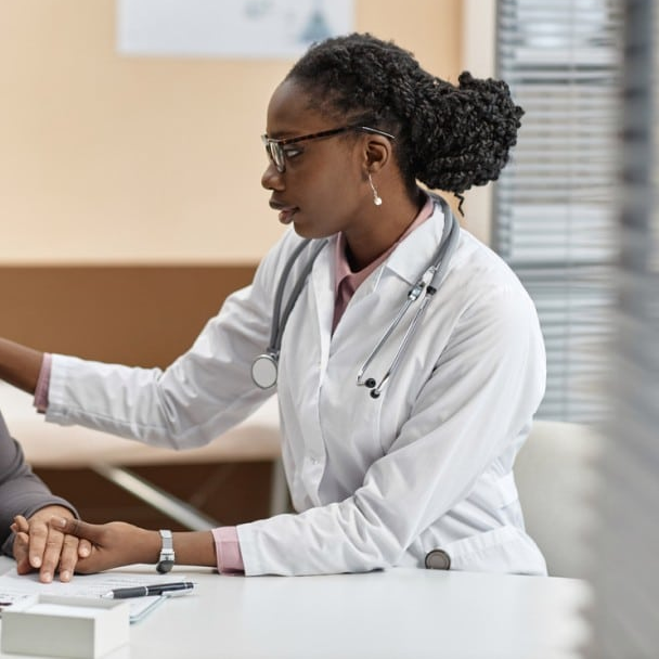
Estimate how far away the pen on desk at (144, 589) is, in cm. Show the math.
Edge pixels: (105, 595), (194, 585)
Real size ≈ 11.3 cm
Apparent size = √((194 − 105)² + (595 − 585)²) = 90 px
Focal length ≈ 3000 px
Distance from the camera = focal length × real size ÷ apparent size = 3000 × 11.3 ÷ 90 = 376.7 cm
